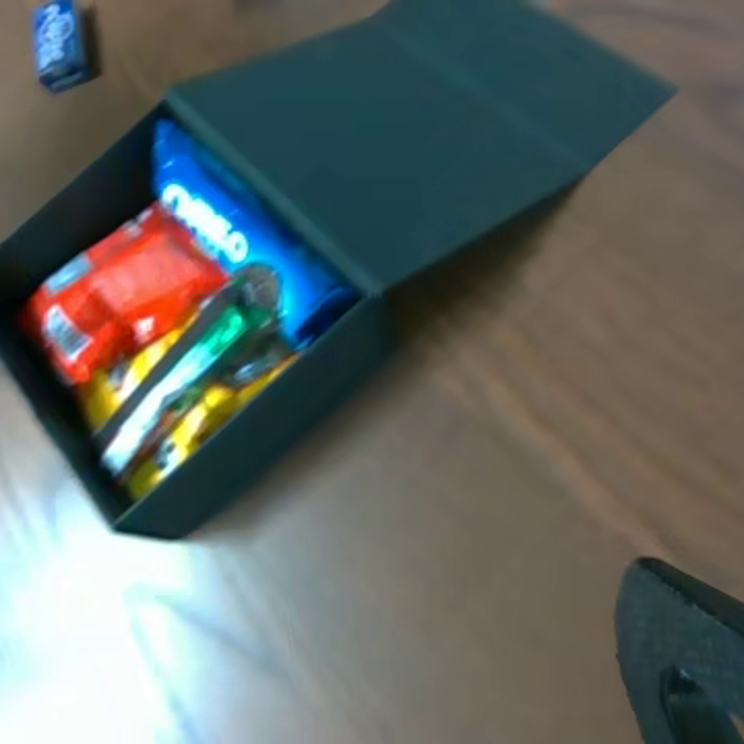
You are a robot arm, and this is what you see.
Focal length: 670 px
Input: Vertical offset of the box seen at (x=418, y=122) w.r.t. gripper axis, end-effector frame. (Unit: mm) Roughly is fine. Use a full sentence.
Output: Aligning the fingers with the box, as seen in the wrist camera, takes a vertical move of 37 millimeters up.
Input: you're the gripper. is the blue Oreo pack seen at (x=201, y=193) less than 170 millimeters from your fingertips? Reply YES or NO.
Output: NO
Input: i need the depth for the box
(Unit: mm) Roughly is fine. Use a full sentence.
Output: The box is at a depth of 423 millimeters.
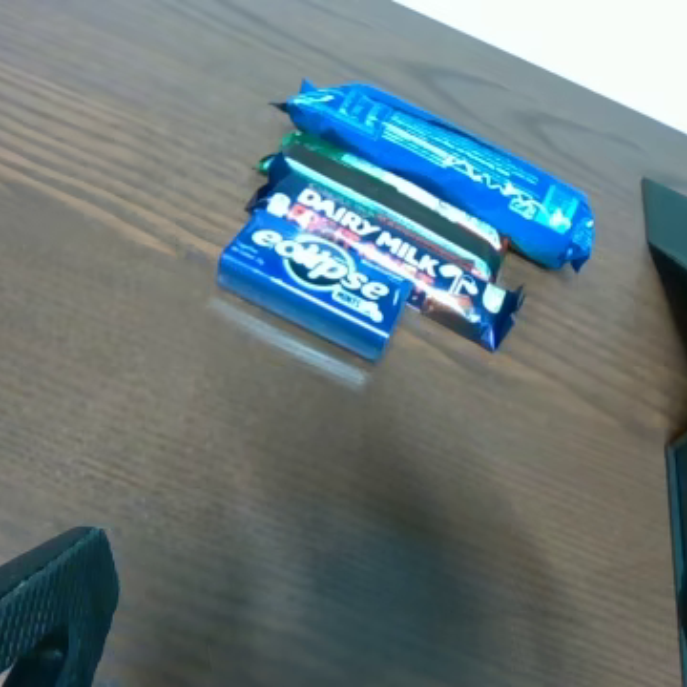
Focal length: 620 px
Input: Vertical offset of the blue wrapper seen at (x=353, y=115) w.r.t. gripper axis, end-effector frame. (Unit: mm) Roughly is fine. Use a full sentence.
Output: Aligning the fingers with the blue wrapper seen at (x=353, y=115), as seen in the wrist camera, takes a vertical move of 37 millimeters up.
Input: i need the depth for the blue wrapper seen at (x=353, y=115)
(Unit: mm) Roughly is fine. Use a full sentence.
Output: The blue wrapper seen at (x=353, y=115) is at a depth of 322 millimeters.
